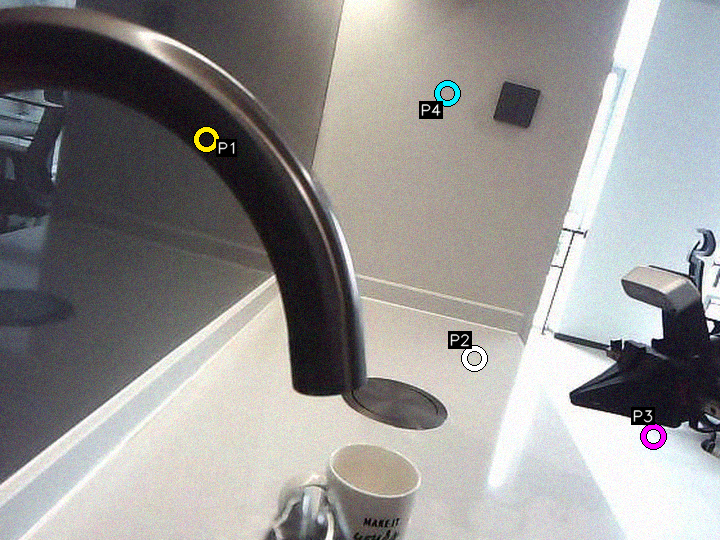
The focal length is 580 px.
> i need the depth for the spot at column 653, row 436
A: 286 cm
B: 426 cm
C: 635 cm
A: 286 cm
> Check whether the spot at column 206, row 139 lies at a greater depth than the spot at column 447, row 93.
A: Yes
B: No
B: No
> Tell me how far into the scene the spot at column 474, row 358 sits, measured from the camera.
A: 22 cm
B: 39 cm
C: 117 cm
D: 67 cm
C: 117 cm
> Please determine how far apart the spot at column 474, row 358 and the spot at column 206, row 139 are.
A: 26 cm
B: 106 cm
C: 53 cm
B: 106 cm
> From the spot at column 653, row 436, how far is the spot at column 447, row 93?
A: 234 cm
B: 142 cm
A: 234 cm
